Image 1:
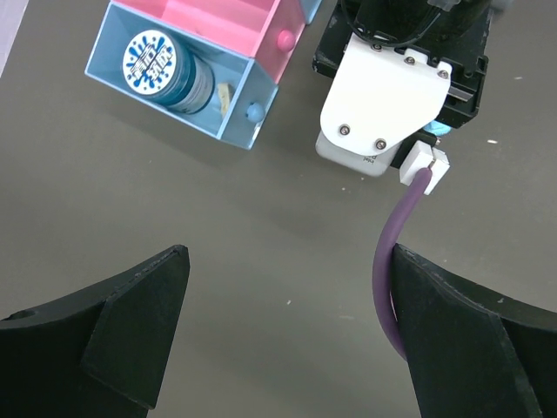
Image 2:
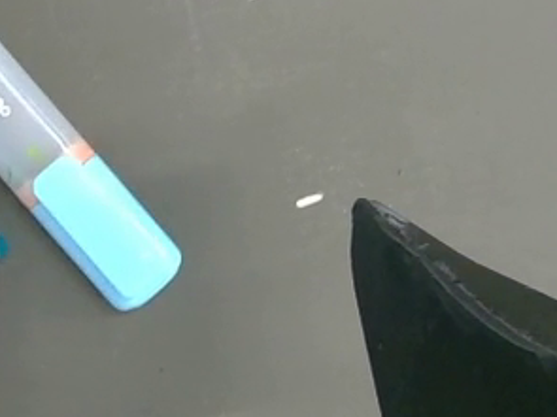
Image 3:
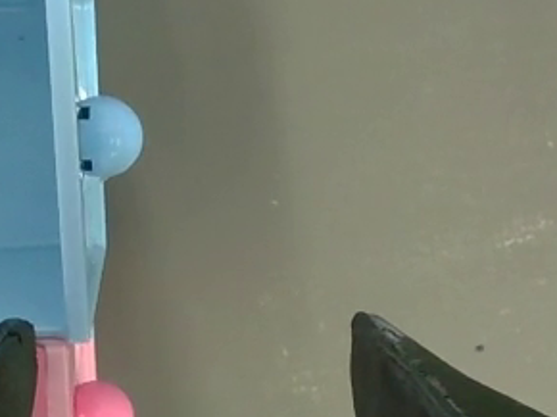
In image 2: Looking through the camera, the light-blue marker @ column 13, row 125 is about 0.185 m away.
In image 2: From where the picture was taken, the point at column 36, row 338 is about 0.206 m away.
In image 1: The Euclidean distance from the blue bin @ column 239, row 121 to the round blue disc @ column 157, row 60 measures 0.094 m.
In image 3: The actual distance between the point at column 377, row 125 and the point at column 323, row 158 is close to 0.018 m.
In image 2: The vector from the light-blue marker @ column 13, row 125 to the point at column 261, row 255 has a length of 0.080 m.
